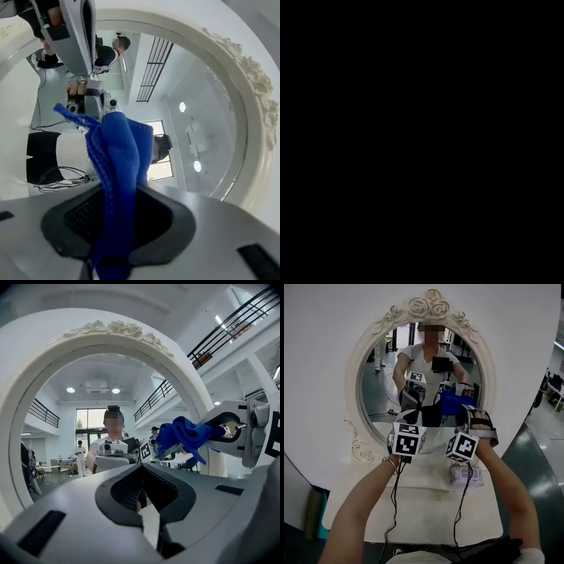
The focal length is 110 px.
Need the farther of the cloth at <117, 151> and the spot at <133, 116> from the camera.

the spot at <133, 116>

Tell me the distance between the camera and the spot at <129, 153>. Answer in centimetres. Round it. Don't use digits.

ten centimetres

Which object has the greater depth, the spot at <137, 28> or the spot at <32, 112>?

the spot at <32, 112>

Camera-to-spot at <122, 146> range (centimetres)? Round it. Don't use digits.

ten centimetres

How much distance lies between the cloth at <117, 151> and the spot at <133, 116>, point to point (centimetres)? Round it. Don't use digits.

six hundred sixty-seven centimetres

How much is the distance from the spot at <122, 146> to the spot at <32, 112> (centimetres)? Round it. Don't use digits.

seventy-seven centimetres

What's the camera depth reading for the spot at <35, 97> (centimetres)? Round it. Don't use digits.

fifty-two centimetres

Depth reading at the spot at <112, 210> (centimetres)? Round it. Don't use digits.

eight centimetres

